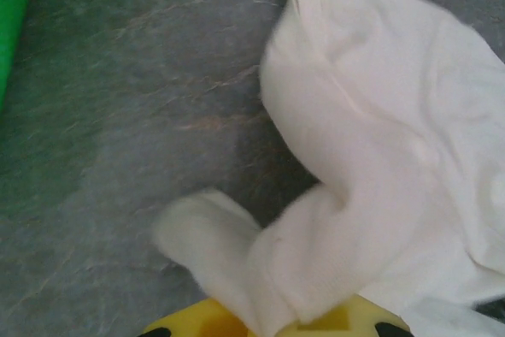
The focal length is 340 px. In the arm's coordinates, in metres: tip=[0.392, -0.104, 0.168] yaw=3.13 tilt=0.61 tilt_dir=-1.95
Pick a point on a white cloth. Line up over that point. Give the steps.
White cloth: at (420, 134)
Spot straight below the gripper: (224, 233)
Offset right in the picture ≈ 0.161 m
Offset up in the picture ≈ 0.076 m
Picture right, in the arm's axes = (cos(yaw), sin(yaw)) = (cos(3.13), sin(3.13)) = (-1.000, 0.012)
Picture up, in the arm's axes = (-sin(yaw), cos(yaw)) = (-0.012, -1.000)
Move = offset right · picture right + offset up · picture up = 0.161 · (-1.000, 0.012) + 0.076 · (-0.012, -1.000) = (-0.162, -0.074) m
Goal = tip + move = (0.392, -0.104) + (-0.162, -0.074) = (0.230, -0.178) m
Distance to move = √((-0.162)² + (-0.074)²) = 0.178 m
Lined up already (within 0.02 m)? 0.178 ≥ 0.02, so no
